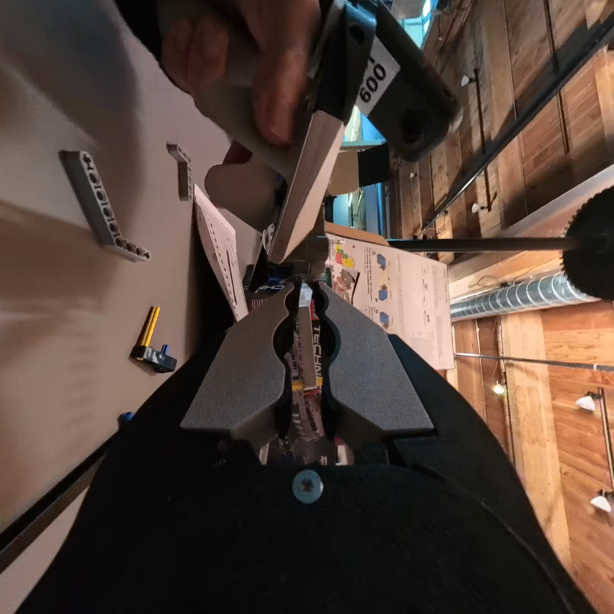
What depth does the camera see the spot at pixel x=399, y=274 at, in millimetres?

around 603 mm

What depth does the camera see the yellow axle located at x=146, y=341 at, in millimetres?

around 170 mm

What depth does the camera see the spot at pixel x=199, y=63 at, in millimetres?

around 123 mm

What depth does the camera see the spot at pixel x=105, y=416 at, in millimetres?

around 143 mm

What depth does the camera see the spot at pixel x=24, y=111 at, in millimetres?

around 105 mm

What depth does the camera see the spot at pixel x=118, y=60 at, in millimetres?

around 157 mm

